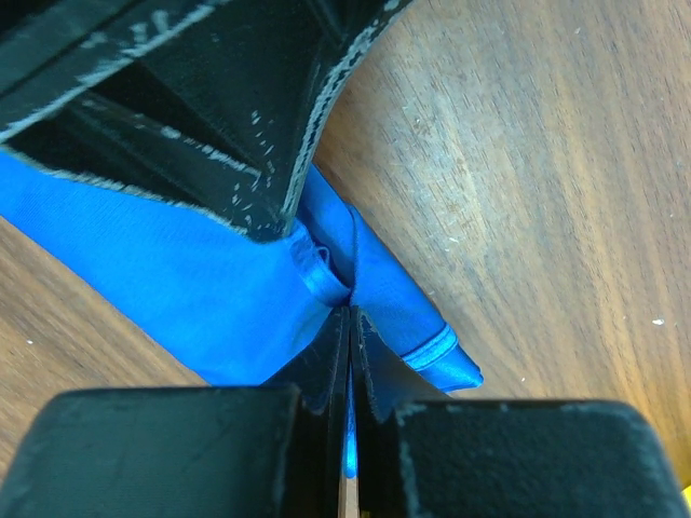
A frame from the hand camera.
Along the viewing direction, how far away is the spot at column 124, row 72? I need it in m. Tell me briefly. Roughly 0.073 m from the viewpoint.
How far does the camera sit from the spot at column 11, row 288? I need it in m. Tell me briefly. 0.166 m or so.
Need depth of the spot at column 297, row 119 from the camera. I need it in m. Tell me briefly. The spot at column 297, row 119 sits about 0.090 m away.
The spot at column 583, row 110 — depth? I need it in m. Tell me briefly. Close to 0.147 m.
Can you tell how far the spot at column 125, row 161 is from the camera? I need it in m. Tell me briefly. Somewhere near 0.094 m.
nearer the camera? the spot at column 32, row 399 or the spot at column 639, row 93
Tell me briefly. The spot at column 639, row 93 is closer to the camera.
Straight-line distance, the spot at column 583, row 110 to the spot at column 32, row 399? I need it in m. Tell me briefly. Best guess: 0.253 m.
